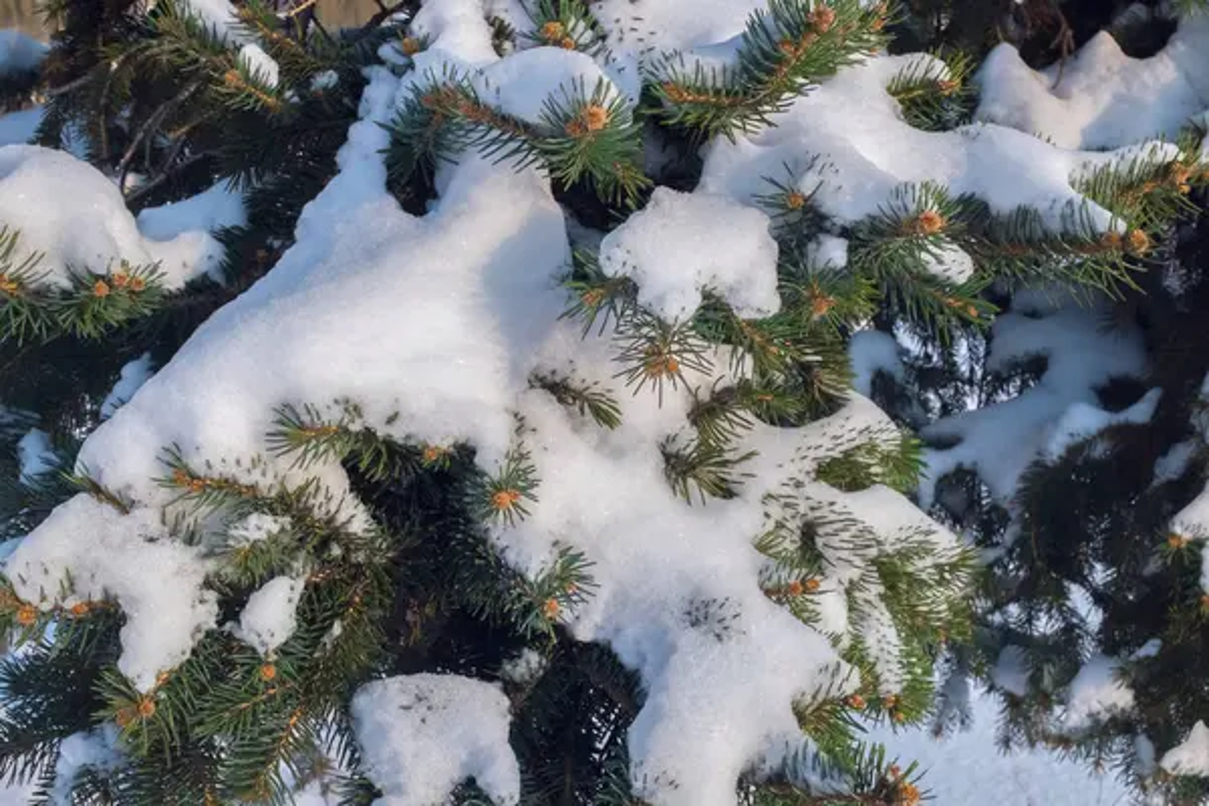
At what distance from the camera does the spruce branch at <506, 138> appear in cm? 99.9
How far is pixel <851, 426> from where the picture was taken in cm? 112.0
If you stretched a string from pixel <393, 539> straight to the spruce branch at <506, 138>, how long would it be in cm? 27.3
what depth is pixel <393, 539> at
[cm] 105.8
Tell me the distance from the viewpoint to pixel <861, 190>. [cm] 98.8
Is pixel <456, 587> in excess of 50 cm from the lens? yes
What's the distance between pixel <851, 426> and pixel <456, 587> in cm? 29.6
